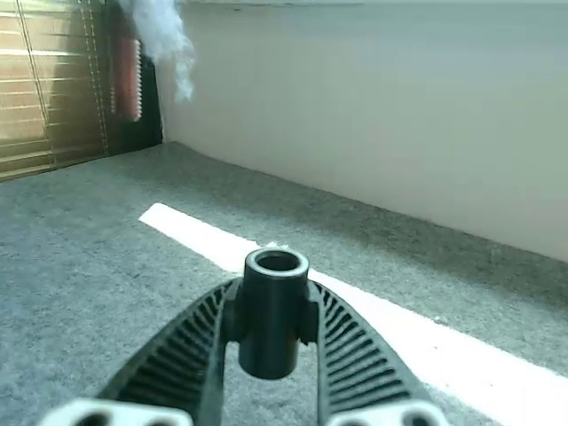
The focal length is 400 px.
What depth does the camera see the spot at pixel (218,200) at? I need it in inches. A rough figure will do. 22
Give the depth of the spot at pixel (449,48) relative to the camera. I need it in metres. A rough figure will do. 0.42
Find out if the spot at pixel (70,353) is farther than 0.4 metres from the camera No
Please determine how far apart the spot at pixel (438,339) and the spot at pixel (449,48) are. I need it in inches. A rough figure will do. 12
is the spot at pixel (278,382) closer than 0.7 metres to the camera Yes
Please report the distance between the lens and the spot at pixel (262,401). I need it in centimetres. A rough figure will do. 26
